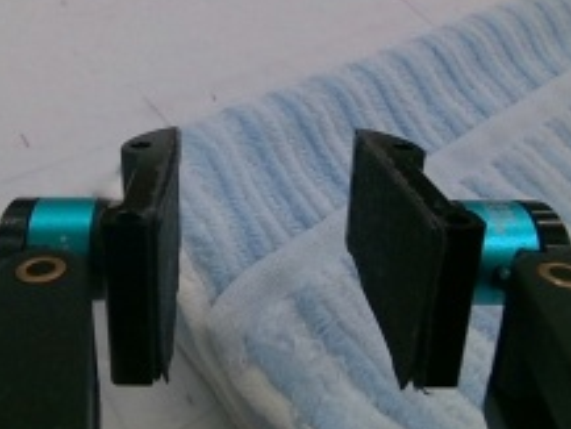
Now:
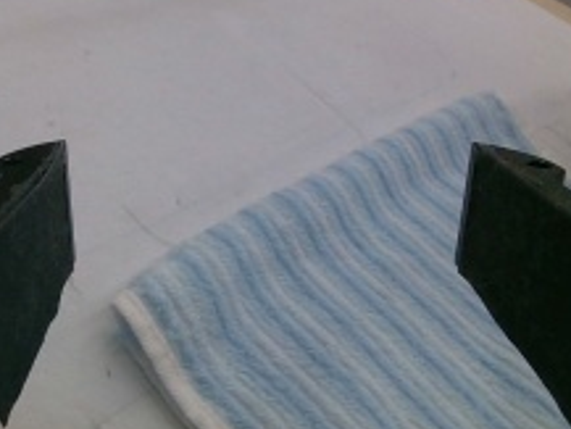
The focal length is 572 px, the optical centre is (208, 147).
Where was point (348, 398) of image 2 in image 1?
hidden
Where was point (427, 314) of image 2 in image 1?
hidden
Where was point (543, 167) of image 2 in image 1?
on the gripper
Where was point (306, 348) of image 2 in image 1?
hidden
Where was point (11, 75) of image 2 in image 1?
out of view
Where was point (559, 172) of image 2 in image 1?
on the gripper
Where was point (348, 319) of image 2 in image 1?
hidden
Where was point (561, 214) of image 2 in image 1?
on the gripper
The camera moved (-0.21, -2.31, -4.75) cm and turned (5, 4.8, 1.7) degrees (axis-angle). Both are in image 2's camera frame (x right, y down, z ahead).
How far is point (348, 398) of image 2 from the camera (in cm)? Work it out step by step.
Same point in image 1: hidden, so can't triangulate
Estimated depth ≈ 19.7 cm
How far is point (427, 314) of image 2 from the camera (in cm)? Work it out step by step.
Same point in image 1: hidden, so can't triangulate
Estimated depth ≈ 23.1 cm
